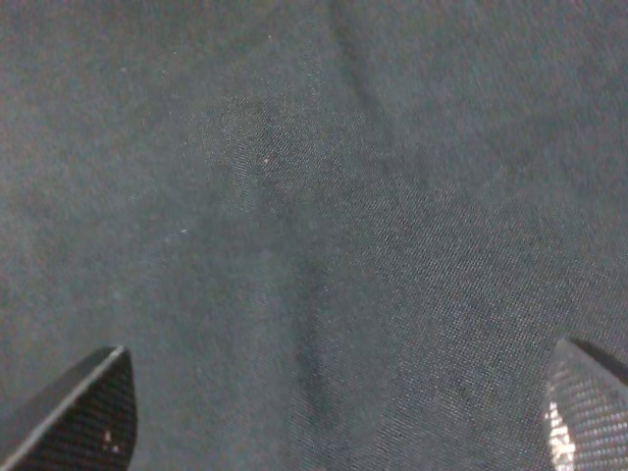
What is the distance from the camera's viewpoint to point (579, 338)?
1.107 ft

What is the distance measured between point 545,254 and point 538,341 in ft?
0.176

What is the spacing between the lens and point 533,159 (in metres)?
0.384

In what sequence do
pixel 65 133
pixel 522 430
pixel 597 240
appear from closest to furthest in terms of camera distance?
1. pixel 522 430
2. pixel 597 240
3. pixel 65 133

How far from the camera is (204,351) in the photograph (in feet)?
1.155

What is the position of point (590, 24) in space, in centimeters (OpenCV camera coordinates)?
(19.3, -14.6, 42.1)

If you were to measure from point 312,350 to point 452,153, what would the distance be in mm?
157

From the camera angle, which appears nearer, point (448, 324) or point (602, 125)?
point (448, 324)

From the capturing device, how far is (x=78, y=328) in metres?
0.364

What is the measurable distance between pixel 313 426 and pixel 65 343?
15.7 cm

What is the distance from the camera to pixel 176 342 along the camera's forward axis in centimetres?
35.6

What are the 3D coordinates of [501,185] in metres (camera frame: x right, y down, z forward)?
(0.119, -0.030, 0.378)

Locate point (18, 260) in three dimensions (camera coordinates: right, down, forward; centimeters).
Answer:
(-19.0, 1.8, 38.7)

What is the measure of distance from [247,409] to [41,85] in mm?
284

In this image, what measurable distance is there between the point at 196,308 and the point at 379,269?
0.113m

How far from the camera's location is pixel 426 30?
43.1cm

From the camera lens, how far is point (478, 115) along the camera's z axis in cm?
40.0

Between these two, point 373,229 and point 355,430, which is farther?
point 373,229

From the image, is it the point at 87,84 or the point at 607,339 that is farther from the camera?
the point at 87,84

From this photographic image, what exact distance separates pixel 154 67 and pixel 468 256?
10.30 inches

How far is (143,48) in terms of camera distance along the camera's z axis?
0.448 m

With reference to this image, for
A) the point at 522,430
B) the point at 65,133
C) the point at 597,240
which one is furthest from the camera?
the point at 65,133

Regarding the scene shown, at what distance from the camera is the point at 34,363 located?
0.358 m
